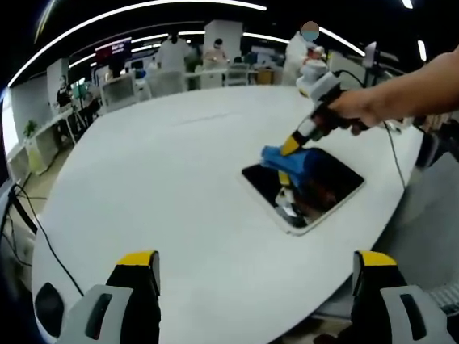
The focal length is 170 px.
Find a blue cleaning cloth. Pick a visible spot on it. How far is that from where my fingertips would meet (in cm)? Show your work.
Where the fingertips would meet: at (248, 243), depth ≈ 12.4 cm
Blue cleaning cloth: at (296, 165), depth ≈ 31.7 cm
Forward = object depth − fingertip depth = 31.7 − 12.4 = 19.3 cm
Right of the fingertips ≈ 8.7 cm
Down from the fingertips ≈ -7.3 cm
Distance = √(forward² + right² + down²) = √(19.3² + 8.7² + (-7.3)²) = 22.4 cm
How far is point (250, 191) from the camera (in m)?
0.29
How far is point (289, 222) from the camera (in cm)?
23.5
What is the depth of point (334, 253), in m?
0.20
